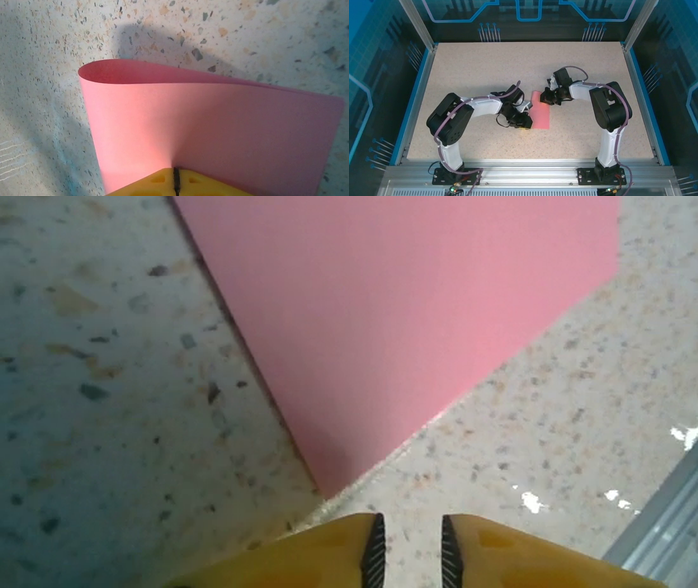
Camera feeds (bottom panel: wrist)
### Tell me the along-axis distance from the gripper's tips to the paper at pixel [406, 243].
1.9 cm in the pointing direction.

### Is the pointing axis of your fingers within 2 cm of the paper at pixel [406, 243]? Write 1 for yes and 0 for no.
0

